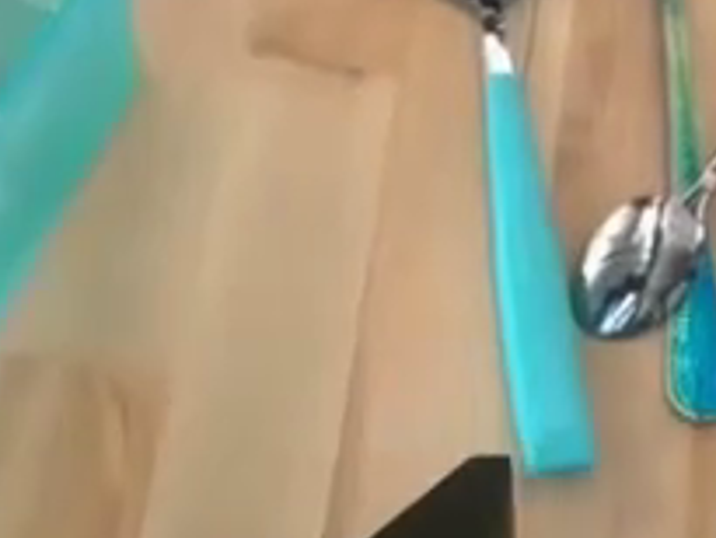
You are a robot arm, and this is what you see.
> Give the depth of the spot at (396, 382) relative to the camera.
The camera is 29.2 centimetres from the spot at (396, 382).
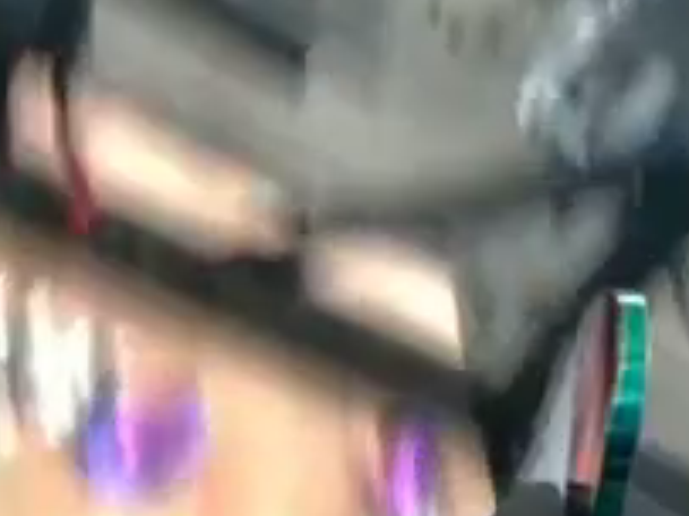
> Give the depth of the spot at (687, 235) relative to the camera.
The camera is 60.1 centimetres from the spot at (687, 235).
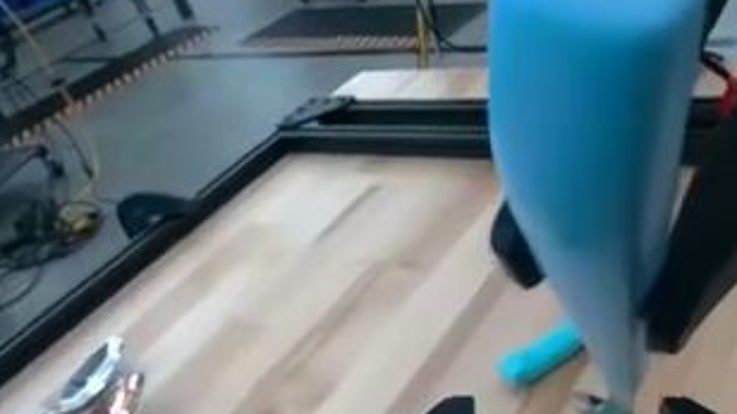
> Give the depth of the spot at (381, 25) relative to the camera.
The camera is 396.8 centimetres from the spot at (381, 25).
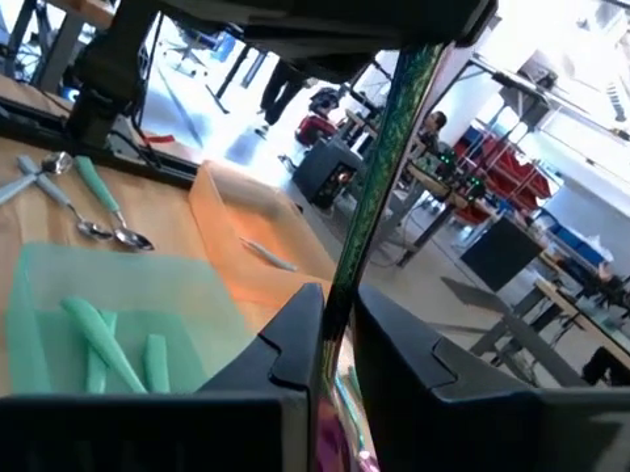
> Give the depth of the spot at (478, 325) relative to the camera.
The camera is 397.6 centimetres from the spot at (478, 325).
